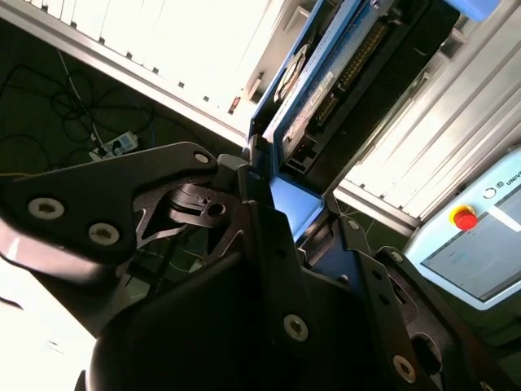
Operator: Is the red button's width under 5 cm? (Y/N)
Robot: Y.
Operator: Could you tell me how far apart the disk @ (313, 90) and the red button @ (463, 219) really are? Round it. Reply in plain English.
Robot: A string stretched from the disk to the red button would measure 44 cm.
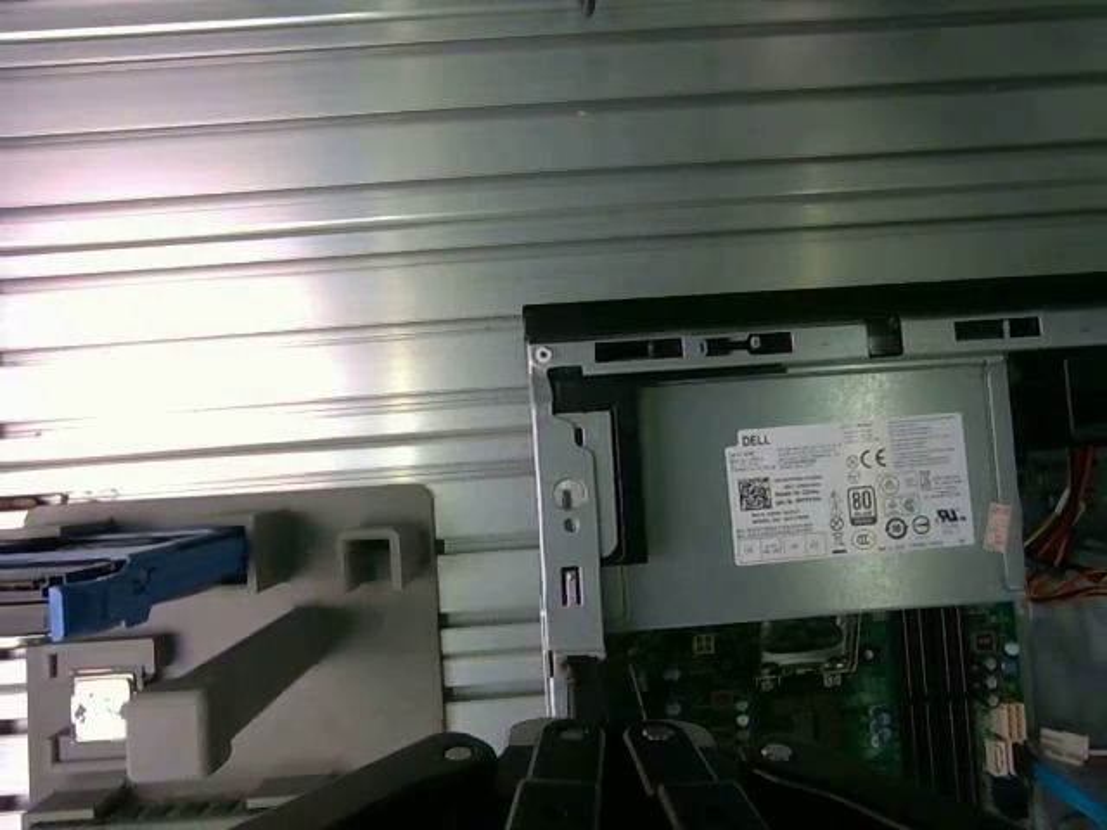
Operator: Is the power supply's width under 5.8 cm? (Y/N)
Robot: N.
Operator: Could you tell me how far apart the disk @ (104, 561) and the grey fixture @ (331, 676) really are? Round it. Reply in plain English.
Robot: A string stretched from the disk to the grey fixture would measure 16 cm.
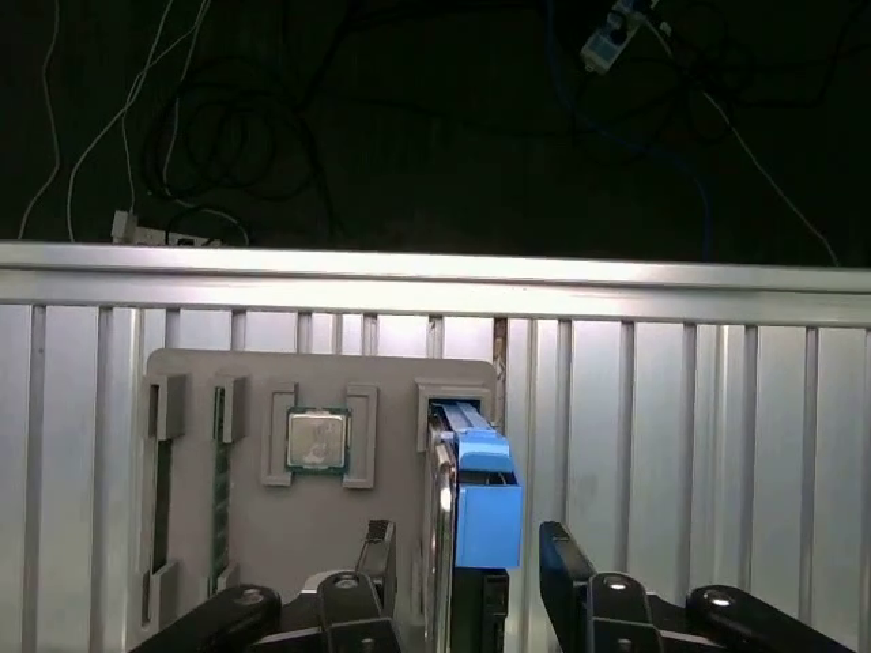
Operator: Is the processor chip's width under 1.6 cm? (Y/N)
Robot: N.
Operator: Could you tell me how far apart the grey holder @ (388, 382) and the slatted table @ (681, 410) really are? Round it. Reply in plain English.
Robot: A string stretched from the grey holder to the slatted table would measure 18 cm.
